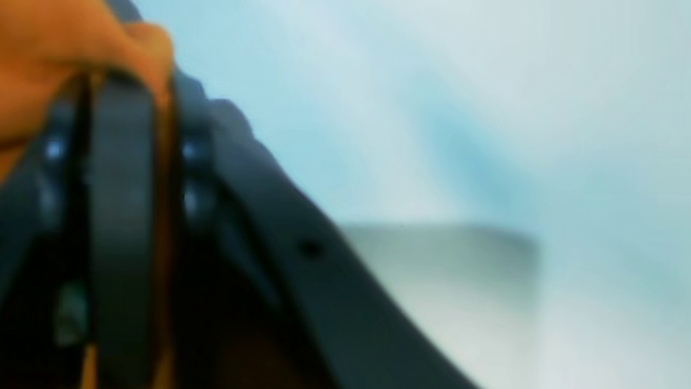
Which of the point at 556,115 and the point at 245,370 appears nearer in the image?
the point at 245,370

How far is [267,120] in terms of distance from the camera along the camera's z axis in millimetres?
153

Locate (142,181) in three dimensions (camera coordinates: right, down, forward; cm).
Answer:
(-2.5, -0.2, 8.7)

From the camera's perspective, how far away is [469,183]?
0.155 metres

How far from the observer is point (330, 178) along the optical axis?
0.506ft

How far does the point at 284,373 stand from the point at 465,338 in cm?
8.5

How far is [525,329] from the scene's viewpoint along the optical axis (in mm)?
157

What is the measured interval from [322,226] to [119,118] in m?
0.030

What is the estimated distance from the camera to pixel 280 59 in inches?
6.02

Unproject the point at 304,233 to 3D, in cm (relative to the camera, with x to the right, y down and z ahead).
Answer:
(-0.5, 0.5, 8.7)

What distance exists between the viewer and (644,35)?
15.5cm

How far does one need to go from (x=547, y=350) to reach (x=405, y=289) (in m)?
0.028

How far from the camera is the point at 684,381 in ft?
0.518

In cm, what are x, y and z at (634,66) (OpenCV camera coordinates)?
(5.1, -2.4, 15.5)

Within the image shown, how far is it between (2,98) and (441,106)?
8.6 cm

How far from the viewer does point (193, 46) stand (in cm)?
15.2

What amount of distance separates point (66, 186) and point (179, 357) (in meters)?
0.029

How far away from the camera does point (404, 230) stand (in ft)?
0.510

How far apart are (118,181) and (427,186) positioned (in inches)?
3.17
